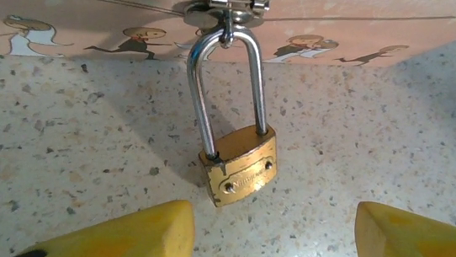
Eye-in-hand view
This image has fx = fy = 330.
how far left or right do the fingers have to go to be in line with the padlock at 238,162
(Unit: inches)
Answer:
left: 0.5 in
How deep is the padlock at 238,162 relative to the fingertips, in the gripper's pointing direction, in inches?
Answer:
1.1 in
